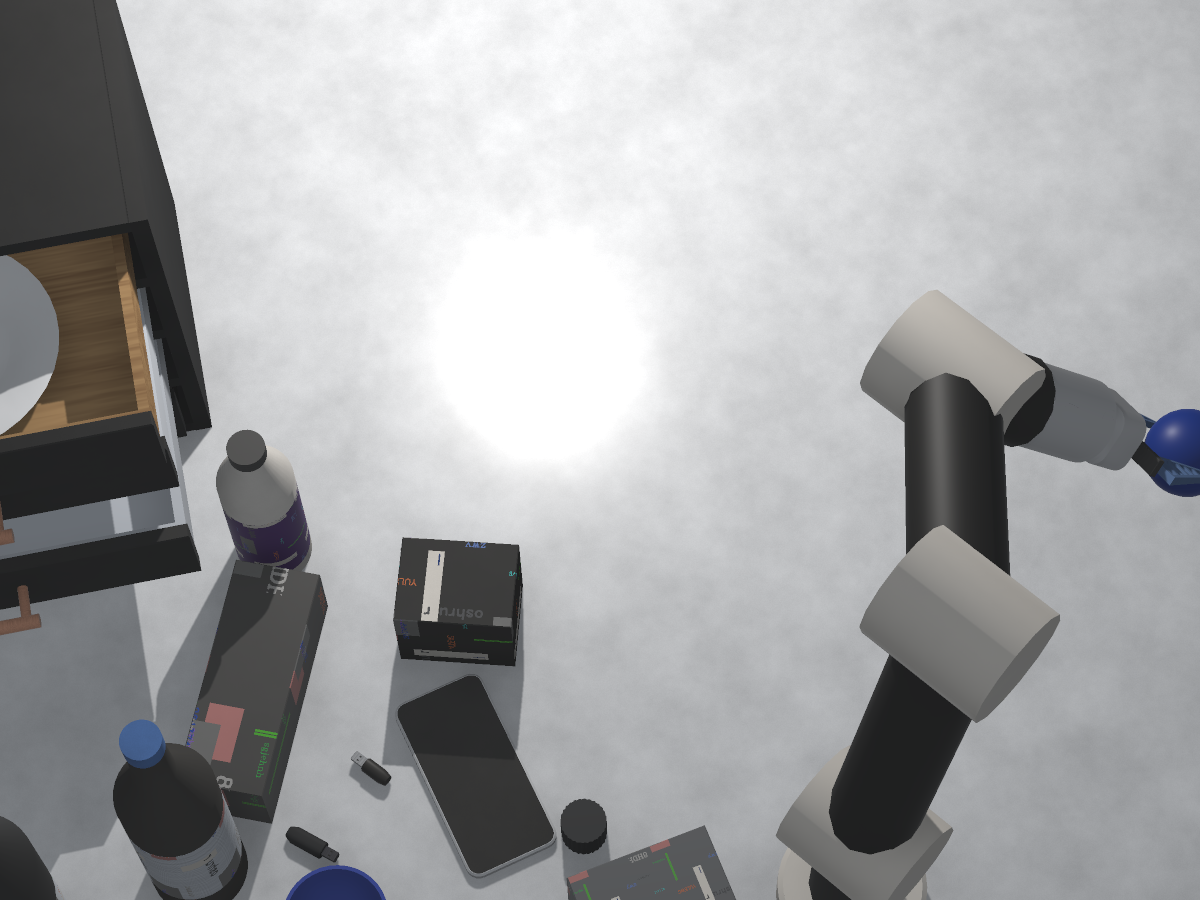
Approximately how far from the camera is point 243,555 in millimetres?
2357

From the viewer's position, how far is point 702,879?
220.4cm

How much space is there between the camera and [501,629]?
89.93 inches

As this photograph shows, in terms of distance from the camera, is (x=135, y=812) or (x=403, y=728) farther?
(x=403, y=728)

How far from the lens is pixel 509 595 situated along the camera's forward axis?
229.1cm

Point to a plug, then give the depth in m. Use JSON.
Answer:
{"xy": [371, 768], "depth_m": 2.308}

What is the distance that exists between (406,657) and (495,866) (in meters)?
0.192

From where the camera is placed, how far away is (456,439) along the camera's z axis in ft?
8.019

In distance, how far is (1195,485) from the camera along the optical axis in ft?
7.136

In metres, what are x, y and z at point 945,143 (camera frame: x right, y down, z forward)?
(0.304, -0.270, 2.560)

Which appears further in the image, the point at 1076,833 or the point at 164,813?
the point at 1076,833

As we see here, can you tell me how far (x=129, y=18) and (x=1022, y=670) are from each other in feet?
3.771

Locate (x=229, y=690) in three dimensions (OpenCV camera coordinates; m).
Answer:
(-0.291, 0.189, 2.279)

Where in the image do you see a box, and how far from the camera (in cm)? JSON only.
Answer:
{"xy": [458, 601], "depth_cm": 228.9}

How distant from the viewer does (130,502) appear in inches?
91.01

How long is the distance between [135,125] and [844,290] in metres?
0.646

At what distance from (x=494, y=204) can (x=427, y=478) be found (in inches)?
10.55

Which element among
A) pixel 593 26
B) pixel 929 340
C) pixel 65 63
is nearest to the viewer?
pixel 929 340

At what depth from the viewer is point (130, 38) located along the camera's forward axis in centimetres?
261.7
